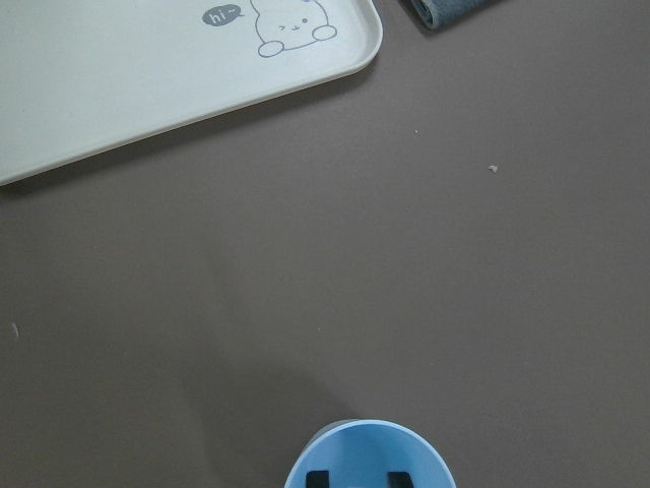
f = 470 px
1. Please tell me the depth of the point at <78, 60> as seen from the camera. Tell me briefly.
The depth of the point at <78, 60> is 32.3 centimetres.
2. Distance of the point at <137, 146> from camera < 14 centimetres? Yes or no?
no
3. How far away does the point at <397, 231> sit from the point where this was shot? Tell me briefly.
Measured from the camera, the point at <397, 231> is 31.2 centimetres away.
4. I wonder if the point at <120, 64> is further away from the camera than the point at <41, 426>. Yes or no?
yes
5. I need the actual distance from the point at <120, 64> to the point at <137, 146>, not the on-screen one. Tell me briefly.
Taking depth into account, the point at <120, 64> and the point at <137, 146> are 6.2 centimetres apart.
